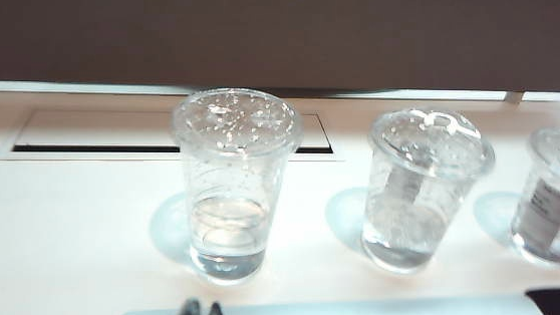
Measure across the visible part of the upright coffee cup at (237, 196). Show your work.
Real span ≈ 16.4 cm
Endpoints: (237, 89), (237, 281)
Apparent span = 281 - 89 = 192 px
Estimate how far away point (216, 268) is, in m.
0.385
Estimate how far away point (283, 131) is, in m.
0.328
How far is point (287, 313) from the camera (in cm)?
34.5
